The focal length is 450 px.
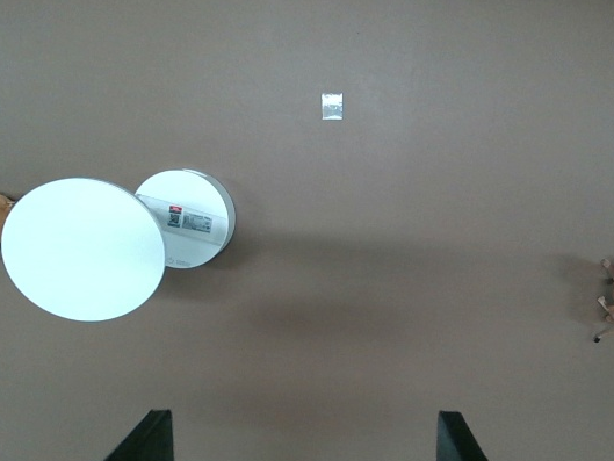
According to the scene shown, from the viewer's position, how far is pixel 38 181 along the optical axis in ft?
1.895

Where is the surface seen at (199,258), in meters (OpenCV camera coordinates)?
(-0.128, 0.034, 0.543)

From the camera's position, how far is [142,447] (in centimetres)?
12.7

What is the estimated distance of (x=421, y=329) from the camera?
57.8cm

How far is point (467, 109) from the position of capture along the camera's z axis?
532 millimetres

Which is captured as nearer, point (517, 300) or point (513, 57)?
point (513, 57)

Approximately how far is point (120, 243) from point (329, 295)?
28.8cm

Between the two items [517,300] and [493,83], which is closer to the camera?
[493,83]

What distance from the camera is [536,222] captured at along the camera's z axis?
547mm

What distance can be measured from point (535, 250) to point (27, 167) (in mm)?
643

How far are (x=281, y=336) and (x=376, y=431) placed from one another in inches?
7.49

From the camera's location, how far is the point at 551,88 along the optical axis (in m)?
0.521

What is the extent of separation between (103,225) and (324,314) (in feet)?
1.014

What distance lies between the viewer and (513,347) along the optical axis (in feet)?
1.884

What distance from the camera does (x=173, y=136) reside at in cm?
55.8

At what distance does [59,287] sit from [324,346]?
33.2 centimetres

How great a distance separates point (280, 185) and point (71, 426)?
1.469 ft

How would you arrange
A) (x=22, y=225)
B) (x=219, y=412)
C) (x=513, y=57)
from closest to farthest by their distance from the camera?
(x=22, y=225) < (x=513, y=57) < (x=219, y=412)

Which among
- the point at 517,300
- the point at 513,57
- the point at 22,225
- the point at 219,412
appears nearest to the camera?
the point at 22,225

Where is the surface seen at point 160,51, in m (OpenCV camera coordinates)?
(-0.170, -0.208, 0.544)

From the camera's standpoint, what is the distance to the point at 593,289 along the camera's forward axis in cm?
55.6

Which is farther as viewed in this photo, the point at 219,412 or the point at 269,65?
the point at 219,412

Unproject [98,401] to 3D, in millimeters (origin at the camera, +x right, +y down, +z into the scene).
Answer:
(-286, 235, 622)
